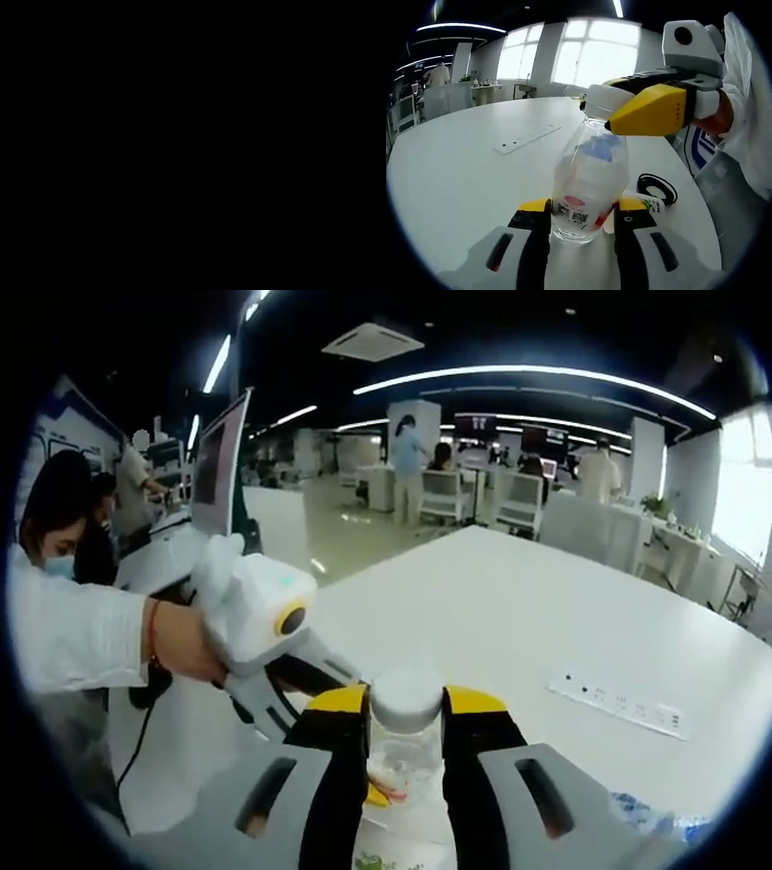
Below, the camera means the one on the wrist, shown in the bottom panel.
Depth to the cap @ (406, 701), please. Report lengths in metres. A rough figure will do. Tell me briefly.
The cap @ (406, 701) has a depth from the camera of 0.10 m.
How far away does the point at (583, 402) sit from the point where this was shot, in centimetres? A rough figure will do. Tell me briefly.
The point at (583, 402) is at a depth of 328 cm.
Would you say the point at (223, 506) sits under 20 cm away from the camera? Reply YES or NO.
NO
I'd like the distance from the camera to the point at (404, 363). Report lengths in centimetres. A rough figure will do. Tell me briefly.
The estimated depth of the point at (404, 363) from the camera is 340 cm.
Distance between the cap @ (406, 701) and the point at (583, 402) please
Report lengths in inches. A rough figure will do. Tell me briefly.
The distance separating the cap @ (406, 701) and the point at (583, 402) is roughly 236 in.
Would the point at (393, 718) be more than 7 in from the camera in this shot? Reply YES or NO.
NO
